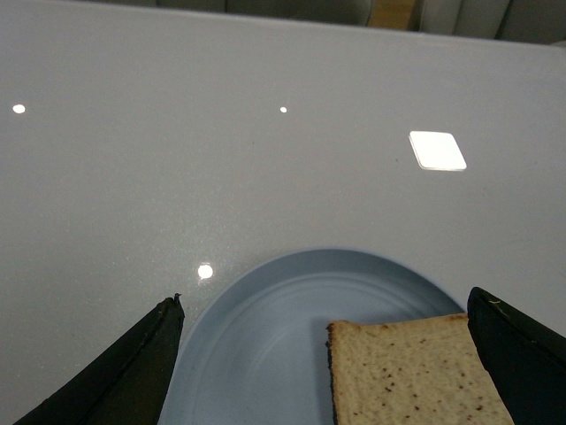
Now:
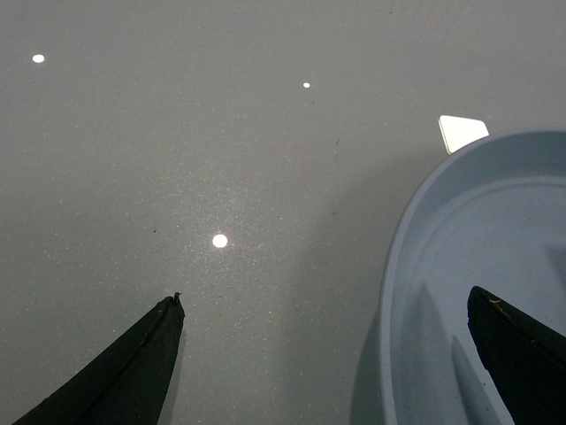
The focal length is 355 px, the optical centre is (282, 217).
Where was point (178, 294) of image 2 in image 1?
on the gripper
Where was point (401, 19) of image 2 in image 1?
[262, 151]
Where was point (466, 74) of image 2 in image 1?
[300, 192]
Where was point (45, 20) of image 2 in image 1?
[15, 190]
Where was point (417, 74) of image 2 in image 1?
[264, 198]
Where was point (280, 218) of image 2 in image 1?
hidden
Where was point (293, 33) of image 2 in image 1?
[181, 175]
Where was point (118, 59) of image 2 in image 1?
[61, 215]
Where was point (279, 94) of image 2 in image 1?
[165, 228]
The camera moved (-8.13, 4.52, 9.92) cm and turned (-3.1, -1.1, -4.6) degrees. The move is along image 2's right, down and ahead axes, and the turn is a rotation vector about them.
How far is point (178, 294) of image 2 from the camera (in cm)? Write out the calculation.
Same point in image 1: it moves with the camera, so can't triangulate
Estimated depth ≈ 10.9 cm
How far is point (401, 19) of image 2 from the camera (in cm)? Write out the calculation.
Same point in image 1: (262, 151)
Lens distortion: small
Corrected for the turn = (262, 151) rotated by (3.1, 1.1, 4.6) degrees = (275, 130)
Shift in x = 275 - 401 = -126 px
Pixels from centre = 275 - 282 = -7 px
Depth = (focal length × move right - pixels from centre × move ahead) / shift = (355 × (-8.13) - (-7) × 9.92) / (-126) = (-2886.15 - (-69.44)) / (-126) = -2816.71 / (-126) = 22.4 cm
